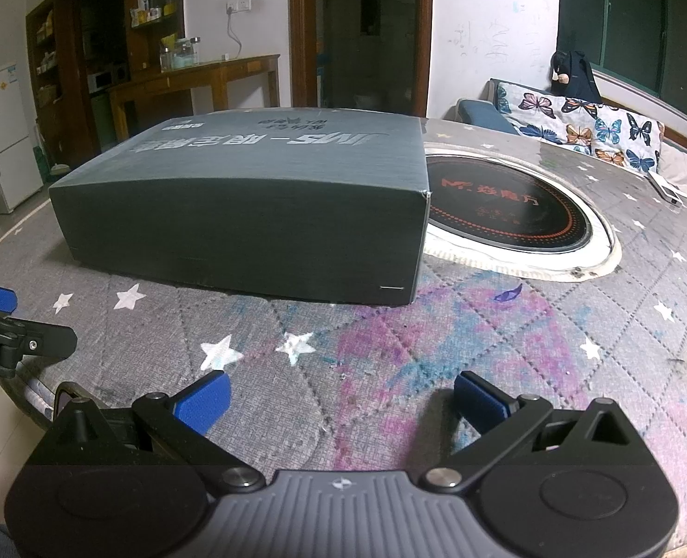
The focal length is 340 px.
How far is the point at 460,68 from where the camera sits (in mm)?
1684

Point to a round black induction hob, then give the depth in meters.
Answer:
(509,208), 0.309 meters

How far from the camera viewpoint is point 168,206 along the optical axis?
0.587 feet

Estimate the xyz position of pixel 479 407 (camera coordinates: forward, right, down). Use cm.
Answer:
(10.8, 4.8, 4.5)

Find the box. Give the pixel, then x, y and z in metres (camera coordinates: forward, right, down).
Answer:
[249,213], at (0.174, -0.049, -0.035)

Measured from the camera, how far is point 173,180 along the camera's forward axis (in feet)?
0.558

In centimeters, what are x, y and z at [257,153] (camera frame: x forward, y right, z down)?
(20.1, -5.4, -7.8)

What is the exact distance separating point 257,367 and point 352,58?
3.630 m

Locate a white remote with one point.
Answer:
(667,190)

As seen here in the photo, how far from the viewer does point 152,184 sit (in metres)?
0.173

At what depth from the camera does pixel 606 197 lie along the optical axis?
35.9cm

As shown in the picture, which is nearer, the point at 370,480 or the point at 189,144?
the point at 370,480

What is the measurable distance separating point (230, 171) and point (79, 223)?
0.139m

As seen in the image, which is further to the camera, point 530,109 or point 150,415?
point 530,109

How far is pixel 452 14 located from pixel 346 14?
180.0cm

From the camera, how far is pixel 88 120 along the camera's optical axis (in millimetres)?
2521

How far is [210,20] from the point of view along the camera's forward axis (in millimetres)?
1729

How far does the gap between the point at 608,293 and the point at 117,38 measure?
4289mm

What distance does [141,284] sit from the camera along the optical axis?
0.686 feet
